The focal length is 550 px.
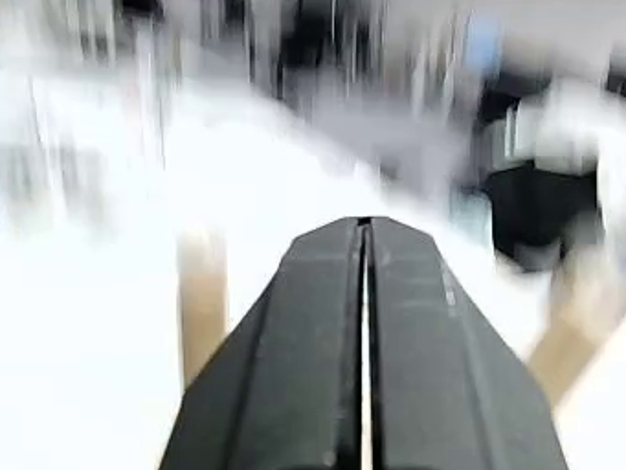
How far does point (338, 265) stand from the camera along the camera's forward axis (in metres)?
0.076

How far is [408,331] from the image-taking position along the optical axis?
6.4cm

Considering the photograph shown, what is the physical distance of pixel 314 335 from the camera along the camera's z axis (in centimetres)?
6.5

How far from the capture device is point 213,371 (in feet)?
0.215

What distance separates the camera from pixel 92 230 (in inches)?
20.14

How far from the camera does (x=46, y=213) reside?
0.516m

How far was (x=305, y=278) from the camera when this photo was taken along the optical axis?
0.074m

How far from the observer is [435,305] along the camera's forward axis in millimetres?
66
